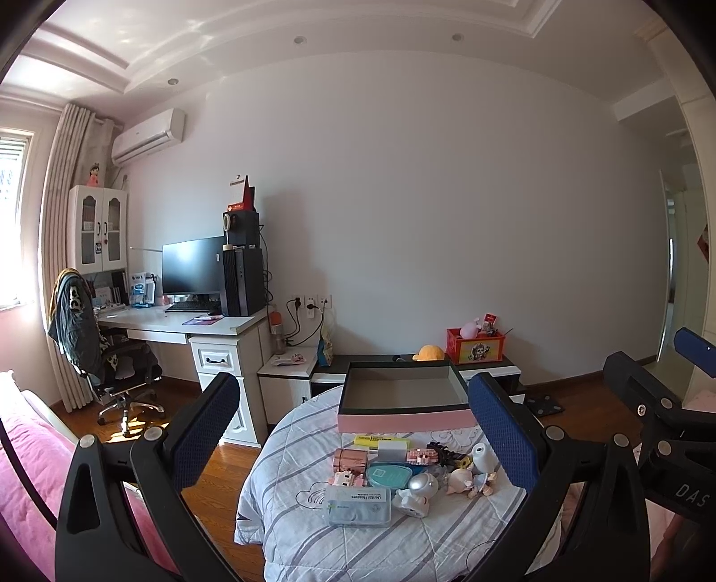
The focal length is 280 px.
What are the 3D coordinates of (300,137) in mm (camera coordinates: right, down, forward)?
(-336, -1030, 1577)

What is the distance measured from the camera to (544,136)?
142.0cm

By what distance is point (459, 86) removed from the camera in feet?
4.690

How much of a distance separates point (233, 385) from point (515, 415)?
106 millimetres

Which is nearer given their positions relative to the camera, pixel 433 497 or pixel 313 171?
pixel 433 497

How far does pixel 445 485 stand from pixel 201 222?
1987 mm

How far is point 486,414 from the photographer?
8.9 centimetres

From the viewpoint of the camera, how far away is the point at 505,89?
54.65 inches

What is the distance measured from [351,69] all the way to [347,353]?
198.2 cm

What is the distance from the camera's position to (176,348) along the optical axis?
1.889 metres

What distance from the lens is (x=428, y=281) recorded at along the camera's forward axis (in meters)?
1.638

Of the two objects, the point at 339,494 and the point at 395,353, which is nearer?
the point at 339,494

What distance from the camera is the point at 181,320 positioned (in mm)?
1361

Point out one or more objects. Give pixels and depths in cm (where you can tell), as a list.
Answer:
- rose-gold tin [350,459]: 38.1 cm
- white robot toy [416,493]: 29.0 cm
- floss pack [358,506]: 28.9 cm
- office chair [112,358]
- teal round case [388,476]: 34.4 cm
- white desk [188,325]: 125.4 cm

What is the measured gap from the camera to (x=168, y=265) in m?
1.583

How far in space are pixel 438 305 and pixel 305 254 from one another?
87.9 centimetres

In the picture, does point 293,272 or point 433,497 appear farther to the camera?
point 293,272

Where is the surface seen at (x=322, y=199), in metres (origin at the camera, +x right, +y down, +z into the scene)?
(-0.178, -0.584, 1.622)
